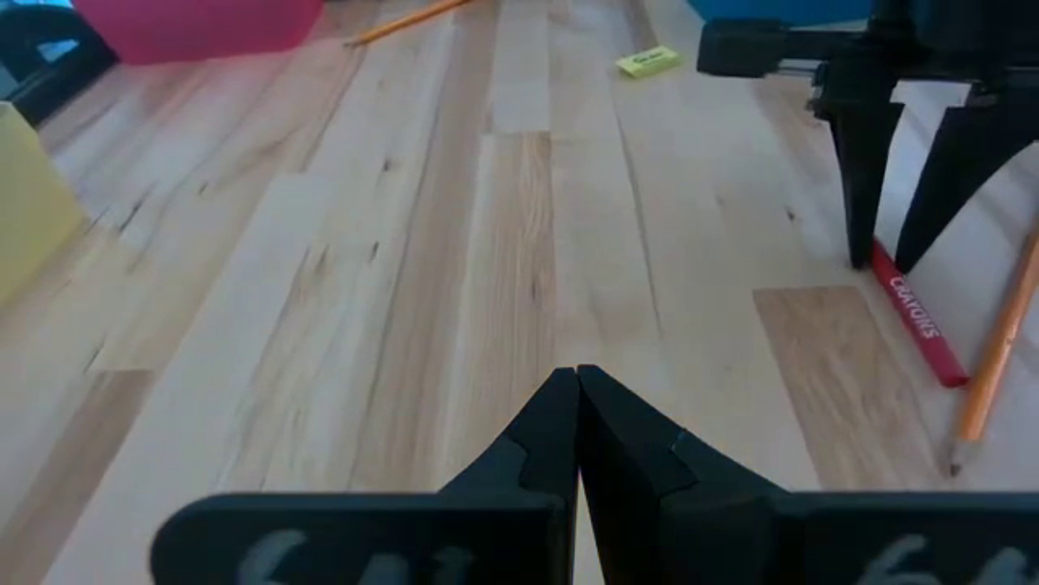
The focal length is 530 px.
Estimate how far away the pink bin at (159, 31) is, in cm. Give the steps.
Physical size ≈ 17.2 cm
Opposite edges: (99, 32), (307, 32)
Size in the image = 307 − 99 = 208 px
Depth = focal length × physical size ÷ size in the image = 530 × 17.2 ÷ 208 = 43.8 cm
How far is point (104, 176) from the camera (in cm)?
35.0
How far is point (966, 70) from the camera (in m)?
0.200
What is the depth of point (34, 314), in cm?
26.4
